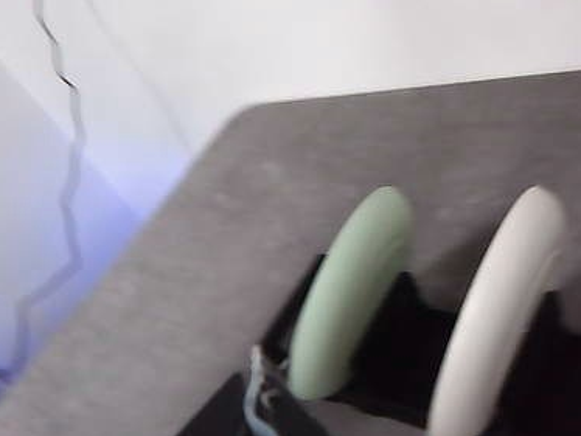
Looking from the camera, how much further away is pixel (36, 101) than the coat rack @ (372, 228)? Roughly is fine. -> The camera can't see the coat rack from here.
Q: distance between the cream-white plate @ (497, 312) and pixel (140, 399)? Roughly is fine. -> Measured point to point, the cream-white plate @ (497, 312) and pixel (140, 399) are 50cm apart.
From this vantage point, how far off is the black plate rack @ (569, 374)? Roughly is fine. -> The depth of the black plate rack @ (569, 374) is 57cm.
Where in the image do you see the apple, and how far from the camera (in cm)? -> I can't spot any apple.
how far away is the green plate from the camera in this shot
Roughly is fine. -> The green plate appears at a camera distance of 55cm.
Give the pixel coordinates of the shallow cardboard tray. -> This image doesn't seem to have a shallow cardboard tray in it.
